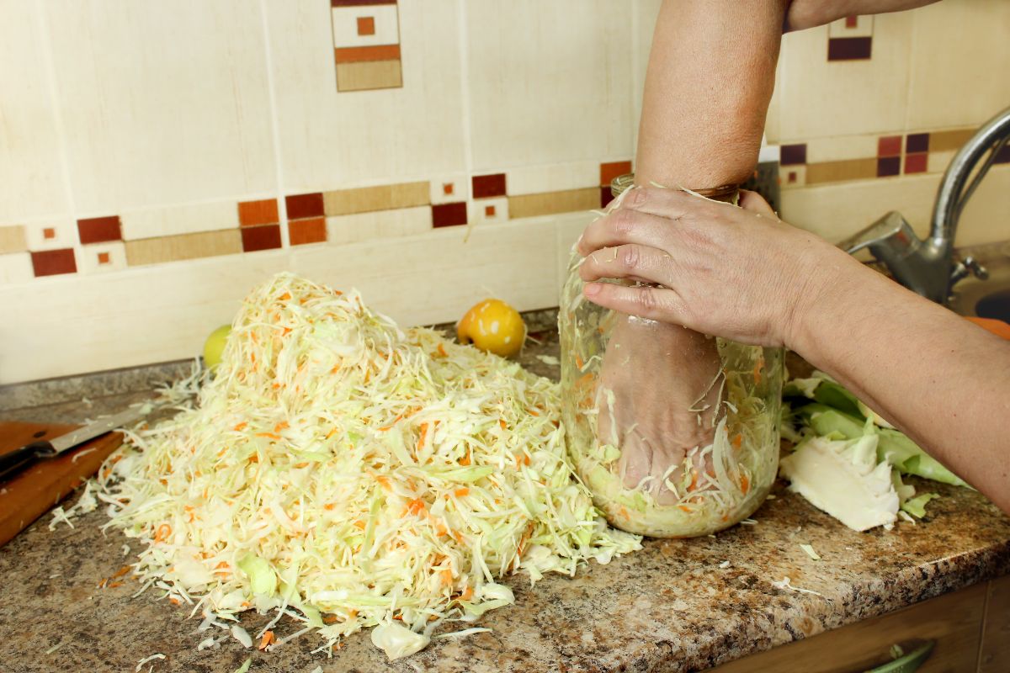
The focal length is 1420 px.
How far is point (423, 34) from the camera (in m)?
1.283
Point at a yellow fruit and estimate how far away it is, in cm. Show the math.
Pixel: (493, 328)
Edges: (459, 320), (525, 335)
Size in the image = sqrt((525 - 459)**2 + (335 - 320)**2) = 68 px
Actual size ~ 6.1 cm
Depth = focal length * actual size / size in the image = 1420 * 6.1 / 68 = 127.4 cm
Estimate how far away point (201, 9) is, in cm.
121.2
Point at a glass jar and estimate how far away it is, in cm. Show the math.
Pixel: (716, 415)
Edges: (561, 294), (749, 515)
Size in the image = sqrt((749 - 561)**2 + (515 - 294)**2) = 290 px
Actual size ~ 19.5 cm
Depth = focal length * actual size / size in the image = 1420 * 19.5 / 290 = 95.5 cm
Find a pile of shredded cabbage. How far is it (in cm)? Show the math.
Pixel: (353, 475)
Edges: (107, 463), (636, 540)
Size in the image = sqrt((636 - 107)**2 + (540 - 463)**2) = 535 px
Actual size ~ 36.4 cm
Depth = focal length * actual size / size in the image = 1420 * 36.4 / 535 = 96.6 cm
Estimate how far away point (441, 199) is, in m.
1.336
